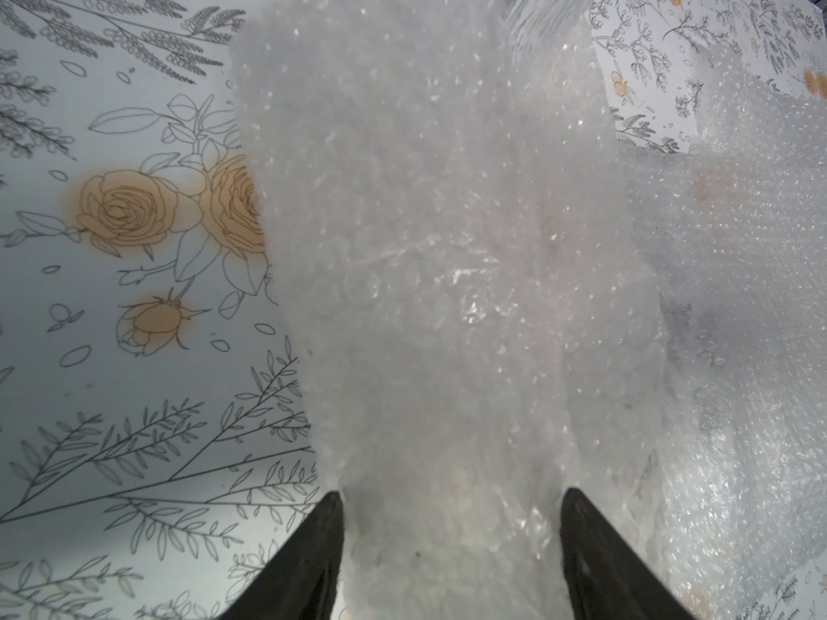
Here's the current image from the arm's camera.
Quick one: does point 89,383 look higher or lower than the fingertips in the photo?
Higher
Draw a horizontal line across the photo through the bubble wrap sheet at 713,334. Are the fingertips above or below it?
Below
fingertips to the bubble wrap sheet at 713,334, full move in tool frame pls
Right 19.2 cm, down 4.1 cm and forward 15.4 cm
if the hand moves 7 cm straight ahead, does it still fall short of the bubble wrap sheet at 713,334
Yes
